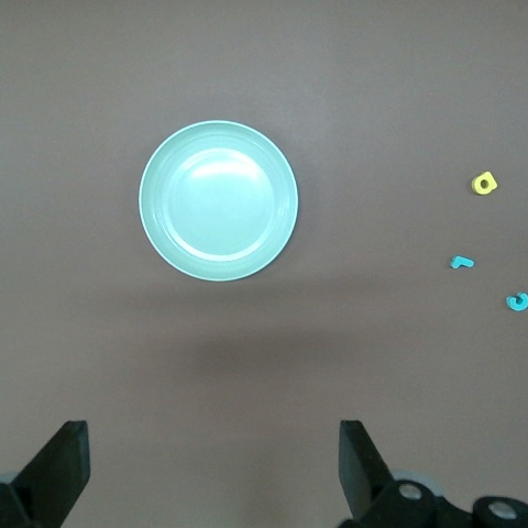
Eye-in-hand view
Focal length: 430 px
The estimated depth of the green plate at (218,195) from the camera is 54.9 cm.
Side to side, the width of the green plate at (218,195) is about 19.7 cm.
